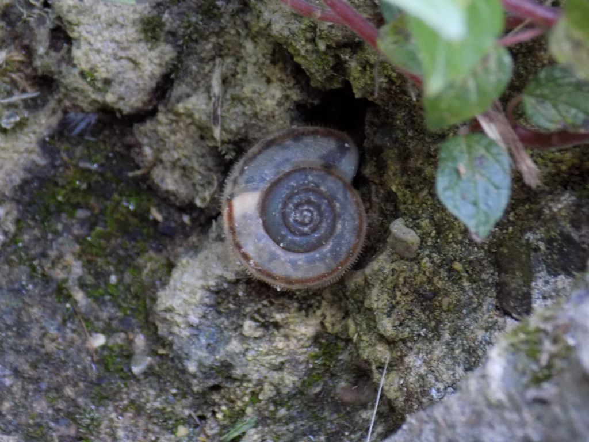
Input: Tell me the distance from the viewpoint to the snail shell near (295, 208). In centimetres, please.
Output: 7.5 cm
Input: How far should the jaws open to grab the snail shell near (295, 208)? In centimetres, please.
Output: 1.2 cm
